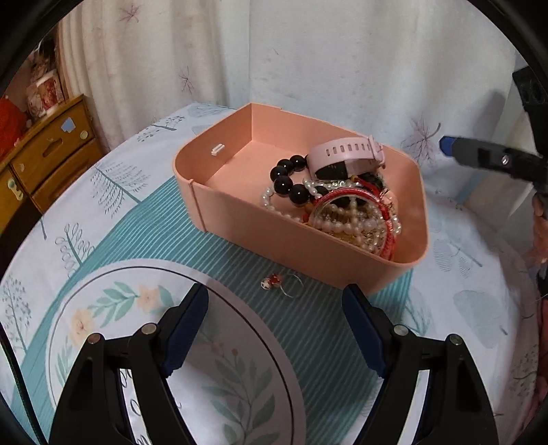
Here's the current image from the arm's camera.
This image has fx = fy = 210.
pixel column 326, row 172 depth value: 14.4 cm
lens-to-pixel column 399, row 103 distance: 20.8 cm
closer to viewer pixel column 125, row 221 vs pixel column 178, row 279: pixel column 178, row 279
Distance (pixel column 326, row 172, pixel column 248, row 279): 9.2 cm
pixel column 146, row 192 depth beyond pixel column 248, row 279: 4.2 cm
pixel column 181, row 348 observed depth: 7.3 cm
real distance pixel column 125, row 221 to pixel column 146, row 192: 3.7 cm
range pixel column 399, row 103 to pixel column 181, row 348: 33.6 cm
